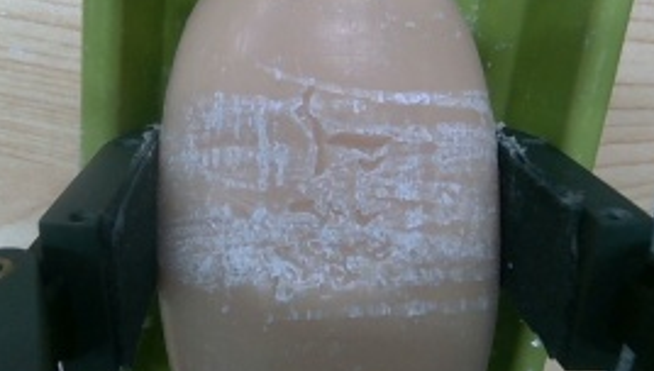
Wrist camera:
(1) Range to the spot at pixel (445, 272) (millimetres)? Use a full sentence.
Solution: Measured from the camera, the spot at pixel (445, 272) is 76 millimetres away.
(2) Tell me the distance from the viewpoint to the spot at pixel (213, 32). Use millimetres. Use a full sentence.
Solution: Measured from the camera, the spot at pixel (213, 32) is 73 millimetres away.
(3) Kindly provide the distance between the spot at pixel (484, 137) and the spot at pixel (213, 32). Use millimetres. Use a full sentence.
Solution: The spot at pixel (484, 137) and the spot at pixel (213, 32) sit about 43 millimetres from each other.
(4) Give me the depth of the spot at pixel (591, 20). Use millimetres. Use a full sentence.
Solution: Measured from the camera, the spot at pixel (591, 20) is 94 millimetres away.
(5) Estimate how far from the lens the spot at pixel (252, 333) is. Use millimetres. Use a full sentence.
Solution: From the lens, the spot at pixel (252, 333) is about 74 millimetres away.
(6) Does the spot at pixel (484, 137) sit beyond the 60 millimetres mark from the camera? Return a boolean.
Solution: true
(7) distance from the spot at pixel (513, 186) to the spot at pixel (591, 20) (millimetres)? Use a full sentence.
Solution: The estimated distance from the spot at pixel (591, 20) to the spot at pixel (513, 186) is 36 millimetres.
